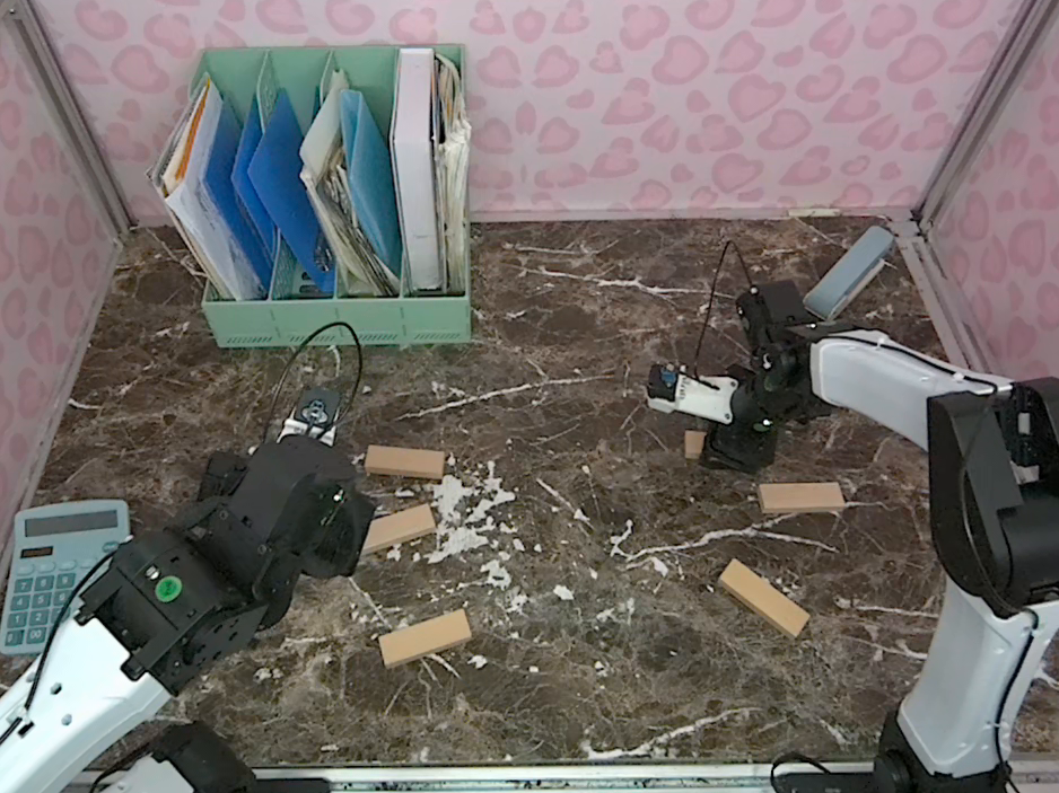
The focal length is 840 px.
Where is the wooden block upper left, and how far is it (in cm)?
(413, 463), 98.6 cm
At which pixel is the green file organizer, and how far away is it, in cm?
(309, 195), 97.3 cm
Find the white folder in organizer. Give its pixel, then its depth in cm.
(416, 160), 96.1 cm
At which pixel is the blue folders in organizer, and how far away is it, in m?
(264, 193), 1.008 m
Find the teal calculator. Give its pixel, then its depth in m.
(44, 537), 0.903 m
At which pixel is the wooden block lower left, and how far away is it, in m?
(449, 631), 0.858 m
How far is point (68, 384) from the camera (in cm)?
110.6
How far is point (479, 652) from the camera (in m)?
0.85
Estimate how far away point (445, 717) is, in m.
0.81
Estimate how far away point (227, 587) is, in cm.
50.9
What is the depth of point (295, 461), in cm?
54.9
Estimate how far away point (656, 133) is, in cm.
117.3
